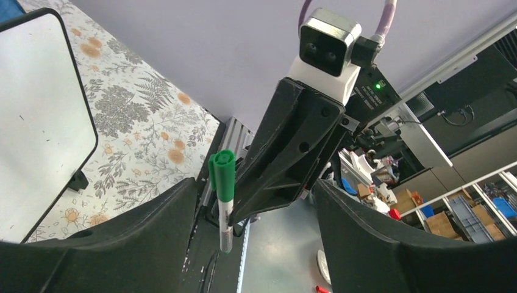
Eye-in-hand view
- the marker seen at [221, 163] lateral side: Left
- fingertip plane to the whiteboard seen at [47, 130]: 137 mm
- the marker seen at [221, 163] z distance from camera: 137 mm
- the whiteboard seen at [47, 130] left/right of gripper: Left
